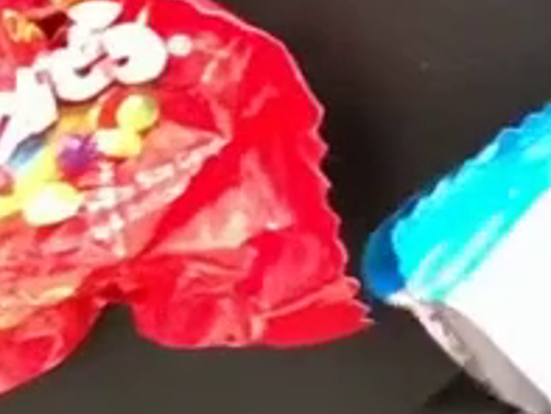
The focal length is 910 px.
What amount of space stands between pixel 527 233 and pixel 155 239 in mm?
42

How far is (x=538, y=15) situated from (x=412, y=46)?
0.59 inches

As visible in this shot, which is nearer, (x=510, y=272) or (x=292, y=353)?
(x=510, y=272)

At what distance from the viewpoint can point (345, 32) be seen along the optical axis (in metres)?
0.108

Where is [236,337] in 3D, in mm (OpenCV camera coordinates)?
(-4, 15, 109)

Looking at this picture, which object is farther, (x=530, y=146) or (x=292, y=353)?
(x=292, y=353)

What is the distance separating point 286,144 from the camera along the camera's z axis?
0.099 meters

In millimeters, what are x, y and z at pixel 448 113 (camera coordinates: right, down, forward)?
(20, -11, 105)

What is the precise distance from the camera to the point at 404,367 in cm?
11.4

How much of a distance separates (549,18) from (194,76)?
3.8cm

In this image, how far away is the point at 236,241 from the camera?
0.104 metres

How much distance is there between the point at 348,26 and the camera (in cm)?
10.8

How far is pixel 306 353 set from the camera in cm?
11.9

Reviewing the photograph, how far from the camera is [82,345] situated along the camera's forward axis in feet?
0.439

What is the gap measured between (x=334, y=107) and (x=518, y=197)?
32mm

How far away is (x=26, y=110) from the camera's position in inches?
4.18

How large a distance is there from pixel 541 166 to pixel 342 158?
3.1 cm

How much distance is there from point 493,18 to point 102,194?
0.153ft

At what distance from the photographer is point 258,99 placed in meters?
0.099

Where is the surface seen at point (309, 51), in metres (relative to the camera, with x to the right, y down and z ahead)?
(0.004, -0.018, 0.111)
